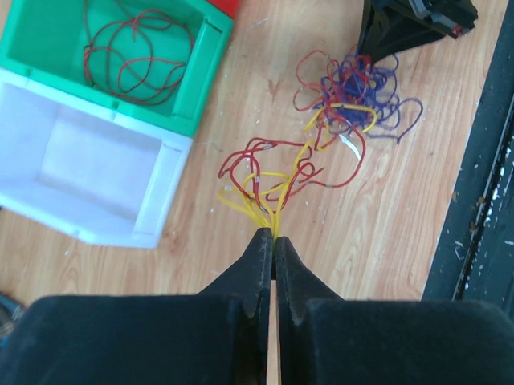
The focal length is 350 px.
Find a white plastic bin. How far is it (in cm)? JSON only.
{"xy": [72, 164], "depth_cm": 39.2}
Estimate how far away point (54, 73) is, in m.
0.358
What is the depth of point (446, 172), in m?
0.348
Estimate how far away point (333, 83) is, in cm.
34.9
